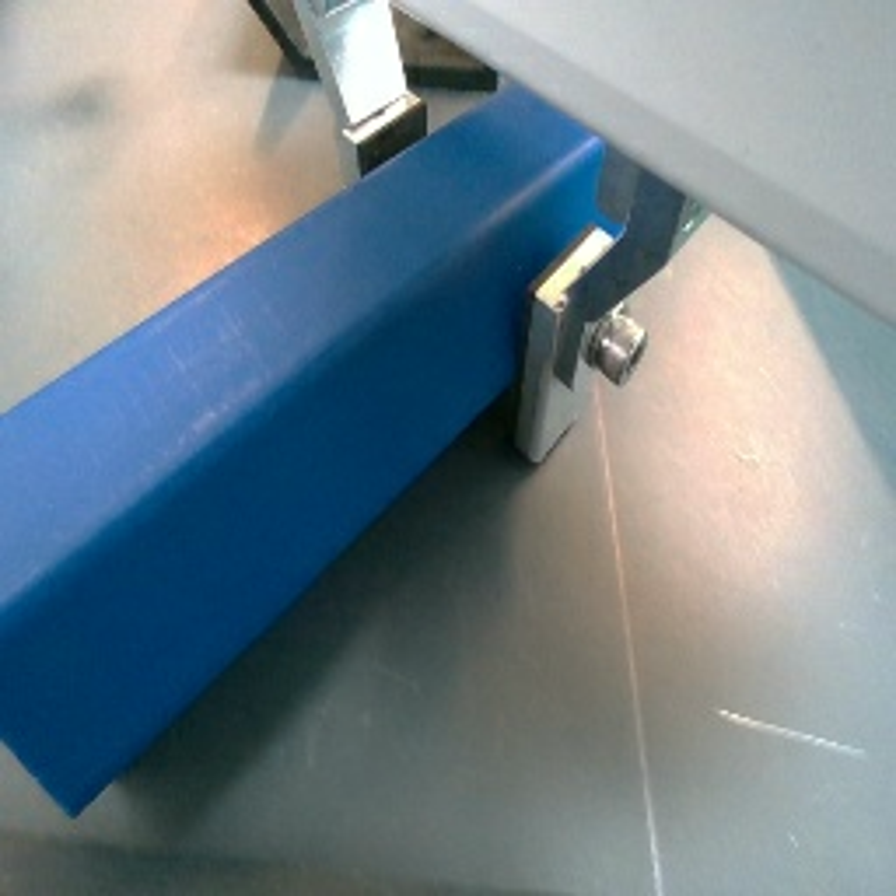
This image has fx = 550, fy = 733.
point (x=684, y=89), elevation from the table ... 8.2 centimetres
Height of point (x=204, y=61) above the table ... 0.0 centimetres
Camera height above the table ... 11.2 centimetres
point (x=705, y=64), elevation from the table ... 8.4 centimetres
